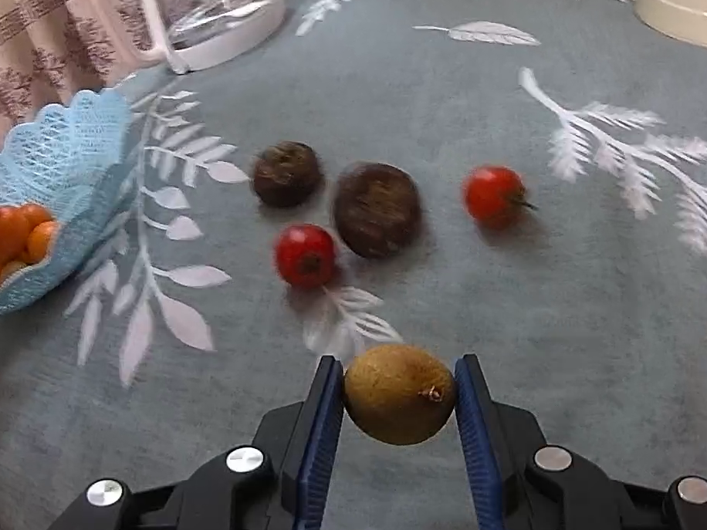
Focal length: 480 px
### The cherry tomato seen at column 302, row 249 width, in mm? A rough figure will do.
26 millimetres

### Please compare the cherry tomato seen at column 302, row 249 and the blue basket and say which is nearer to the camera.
The cherry tomato

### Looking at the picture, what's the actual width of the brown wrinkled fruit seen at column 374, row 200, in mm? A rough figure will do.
39 millimetres

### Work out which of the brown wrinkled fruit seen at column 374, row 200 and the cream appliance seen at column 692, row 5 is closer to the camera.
The brown wrinkled fruit

